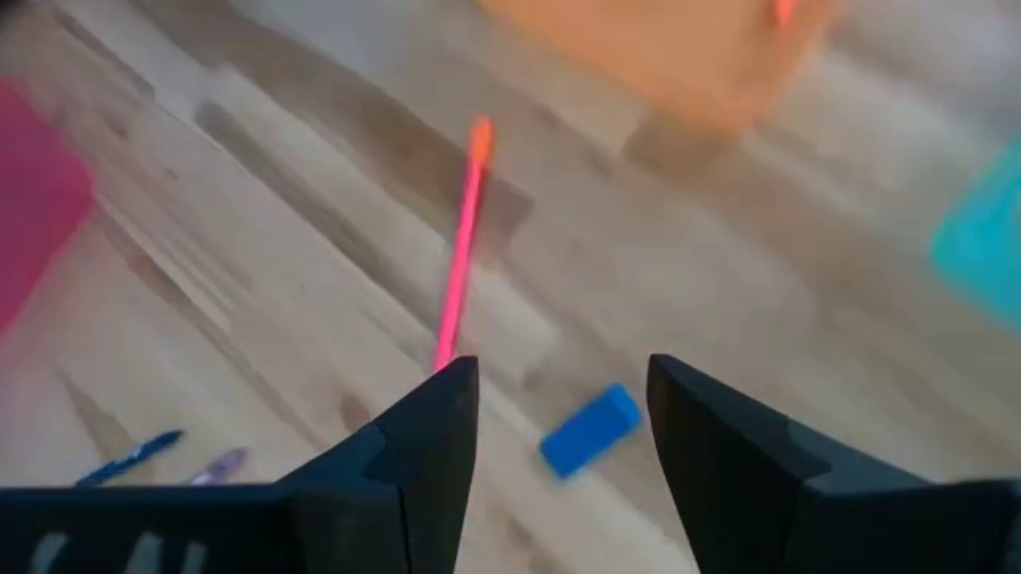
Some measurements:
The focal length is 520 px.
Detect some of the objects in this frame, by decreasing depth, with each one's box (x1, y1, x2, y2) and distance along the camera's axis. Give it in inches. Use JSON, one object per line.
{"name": "blue pen", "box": [75, 429, 183, 488], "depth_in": 12.6}
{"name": "purple pen", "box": [185, 448, 247, 486], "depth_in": 11.9}
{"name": "pink pencil", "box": [434, 116, 493, 372], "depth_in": 10.9}
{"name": "orange tray", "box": [480, 0, 838, 132], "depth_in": 9.8}
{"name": "blue eraser", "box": [539, 384, 641, 478], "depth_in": 9.6}

